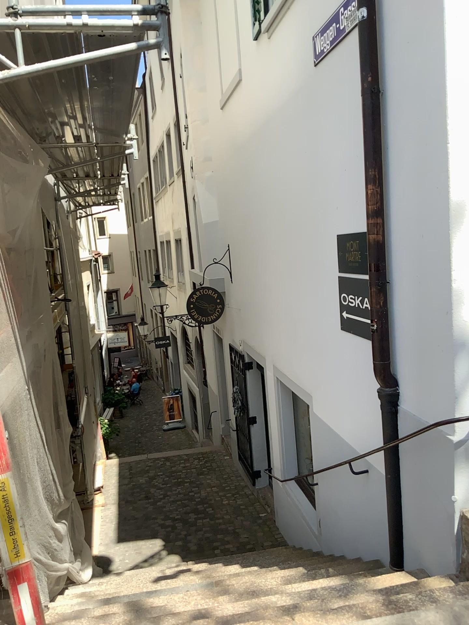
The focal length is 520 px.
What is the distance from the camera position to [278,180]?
191 inches

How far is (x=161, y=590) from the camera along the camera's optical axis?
3.55 meters

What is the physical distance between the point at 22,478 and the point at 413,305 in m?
2.28

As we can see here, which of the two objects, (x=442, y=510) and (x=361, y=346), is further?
(x=361, y=346)

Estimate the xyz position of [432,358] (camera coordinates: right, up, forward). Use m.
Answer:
(1.01, -0.25, 2.67)

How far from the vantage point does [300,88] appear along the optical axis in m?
4.14

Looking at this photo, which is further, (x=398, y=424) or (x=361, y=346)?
(x=361, y=346)

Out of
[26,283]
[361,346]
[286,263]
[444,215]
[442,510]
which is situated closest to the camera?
[444,215]

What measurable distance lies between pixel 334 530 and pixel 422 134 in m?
3.33

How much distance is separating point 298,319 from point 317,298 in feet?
1.75

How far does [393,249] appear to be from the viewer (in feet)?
9.70

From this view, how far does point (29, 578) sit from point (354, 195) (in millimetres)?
2934

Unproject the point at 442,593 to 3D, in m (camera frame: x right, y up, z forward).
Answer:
(0.90, -1.23, 2.26)

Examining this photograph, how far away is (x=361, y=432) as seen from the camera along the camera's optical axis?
372 centimetres

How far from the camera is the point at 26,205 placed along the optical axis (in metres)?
3.88

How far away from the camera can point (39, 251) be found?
4383 mm

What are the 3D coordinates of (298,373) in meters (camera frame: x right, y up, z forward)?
(0.59, -0.59, 4.90)

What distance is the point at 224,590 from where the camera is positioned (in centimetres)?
328

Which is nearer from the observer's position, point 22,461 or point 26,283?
point 22,461

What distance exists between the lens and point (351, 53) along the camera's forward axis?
133 inches

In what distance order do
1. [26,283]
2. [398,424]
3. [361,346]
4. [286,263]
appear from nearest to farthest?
[398,424] → [361,346] → [26,283] → [286,263]

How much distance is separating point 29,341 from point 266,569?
2427 millimetres

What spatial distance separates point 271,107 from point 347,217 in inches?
73.7
